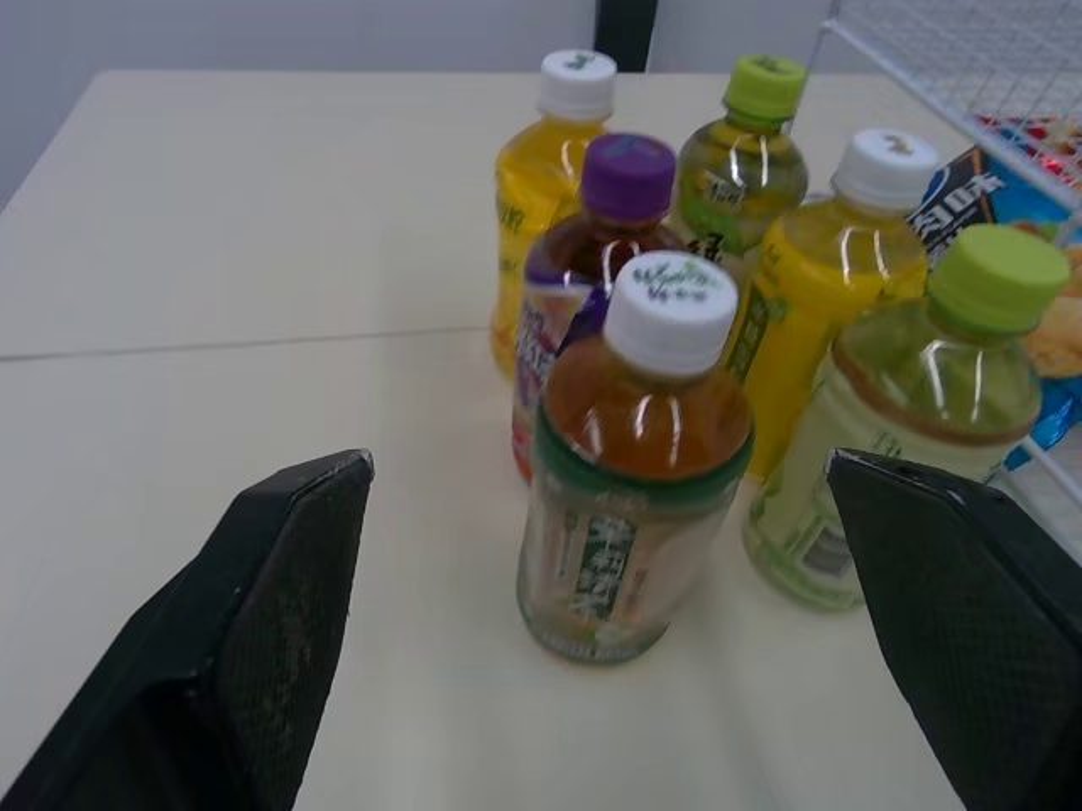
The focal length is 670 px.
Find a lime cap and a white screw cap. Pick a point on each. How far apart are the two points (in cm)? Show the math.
Lime cap: pixel (998, 279), depth ≈ 17.6 cm
White screw cap: pixel (670, 316), depth ≈ 15.5 cm
Difference in the image plane ≈ 9.3 cm
Depth difference = 17.6 − 15.5 = 2.1 cm
Total distance = √(difference in the image plane² + depth difference²) = √(9.3² + 2.1²) = 9.5 cm
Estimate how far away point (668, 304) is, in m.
0.16
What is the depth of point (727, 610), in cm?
26.4
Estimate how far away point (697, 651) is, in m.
0.25
